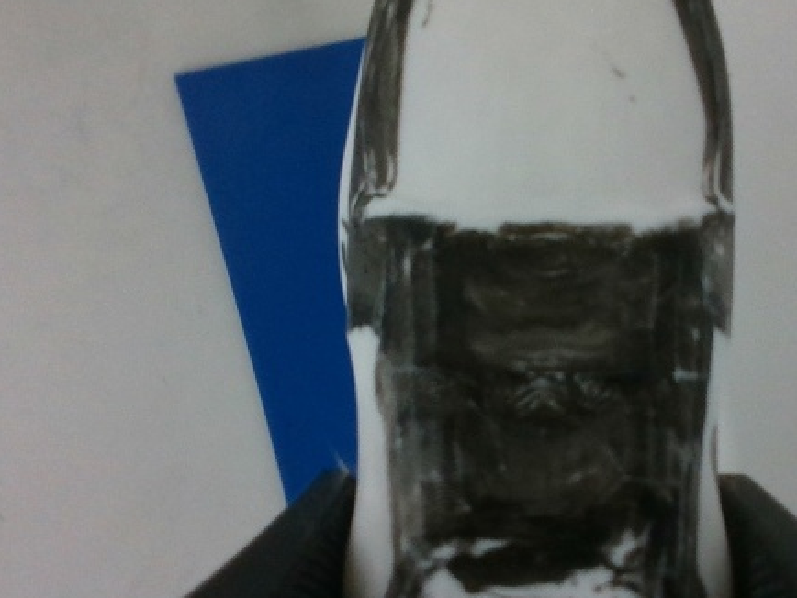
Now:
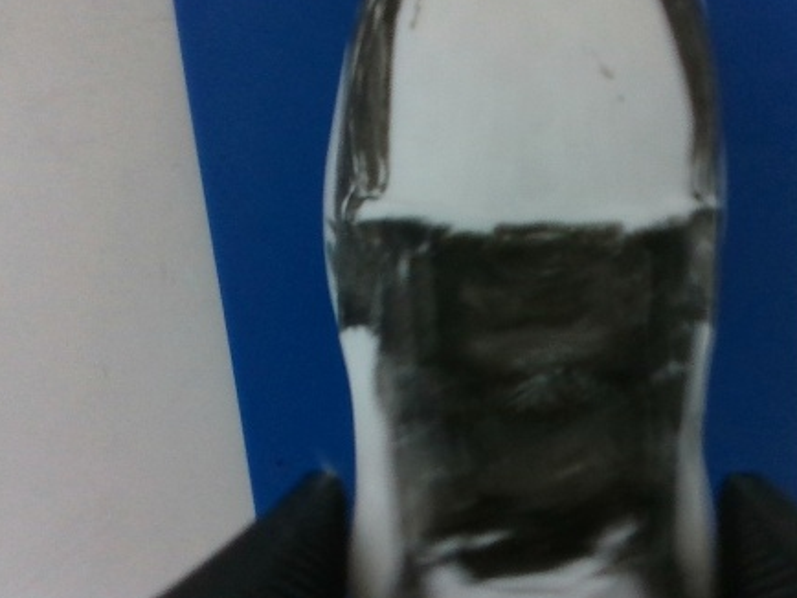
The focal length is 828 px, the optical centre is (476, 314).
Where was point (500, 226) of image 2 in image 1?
moved
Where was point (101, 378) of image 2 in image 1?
[171, 404]
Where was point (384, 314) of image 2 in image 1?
moved
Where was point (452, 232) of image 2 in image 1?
moved
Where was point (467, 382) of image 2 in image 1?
moved
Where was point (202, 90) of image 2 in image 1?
[224, 206]
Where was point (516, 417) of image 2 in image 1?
moved
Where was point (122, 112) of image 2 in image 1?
[172, 226]
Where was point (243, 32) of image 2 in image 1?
[247, 167]
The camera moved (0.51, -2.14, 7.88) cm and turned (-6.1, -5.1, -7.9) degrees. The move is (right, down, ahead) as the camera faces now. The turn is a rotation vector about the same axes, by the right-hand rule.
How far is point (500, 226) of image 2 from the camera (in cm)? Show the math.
Same point in image 1: it moved, so can't triangulate
Depth ≈ 8.8 cm
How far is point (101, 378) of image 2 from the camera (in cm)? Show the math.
Same point in image 1: (171, 404)
Lens distortion: small
Corrected for the turn = (171, 404) rotated by (6.1, 5.1, 7.9) degrees = (250, 278)
Parallax in x = 250 - 101 = 149 px
Pixels from centre = 250 - 476 = -226 px
Depth = (focal length * move right - pixels from centre * move ahead) / parallax = (828 * 0.51 - (-226) * 7.88) / 149 = (422.28 - (-1780.88)) / 149 = 2203.16 / 149 = 14.8 cm
